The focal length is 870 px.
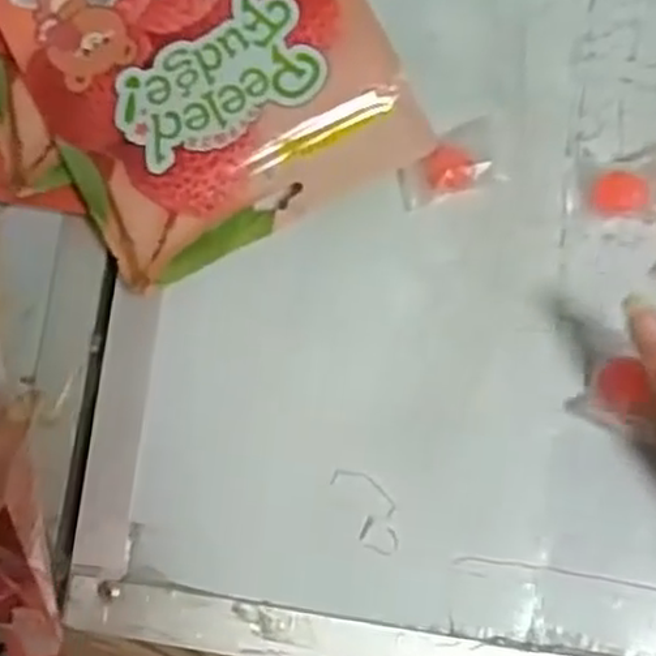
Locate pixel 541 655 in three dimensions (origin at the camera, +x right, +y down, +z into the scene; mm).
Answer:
(92, 142, 374)

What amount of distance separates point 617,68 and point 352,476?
0.23 meters

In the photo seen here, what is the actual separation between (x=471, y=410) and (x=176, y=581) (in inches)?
6.11

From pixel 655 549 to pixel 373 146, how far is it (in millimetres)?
218

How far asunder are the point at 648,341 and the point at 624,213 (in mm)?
86

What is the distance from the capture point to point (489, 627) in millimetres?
378

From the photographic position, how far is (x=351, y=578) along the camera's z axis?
0.38m

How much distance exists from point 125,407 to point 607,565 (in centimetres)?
22.9

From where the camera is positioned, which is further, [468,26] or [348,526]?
[468,26]

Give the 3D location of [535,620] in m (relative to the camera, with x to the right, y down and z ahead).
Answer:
(0.090, 0.128, 0.379)

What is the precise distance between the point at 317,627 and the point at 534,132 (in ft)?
0.82

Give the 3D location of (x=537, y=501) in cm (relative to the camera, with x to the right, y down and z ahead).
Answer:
(9.3, 7.9, 39.3)

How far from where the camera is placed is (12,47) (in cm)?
41.4

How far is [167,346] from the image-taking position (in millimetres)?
409

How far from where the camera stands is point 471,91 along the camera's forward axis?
0.43 m

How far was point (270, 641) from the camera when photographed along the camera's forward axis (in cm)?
37.9

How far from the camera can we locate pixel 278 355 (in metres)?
0.41

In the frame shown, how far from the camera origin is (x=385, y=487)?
0.39 m

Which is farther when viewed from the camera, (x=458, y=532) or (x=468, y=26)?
(x=468, y=26)

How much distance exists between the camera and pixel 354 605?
38.2 cm
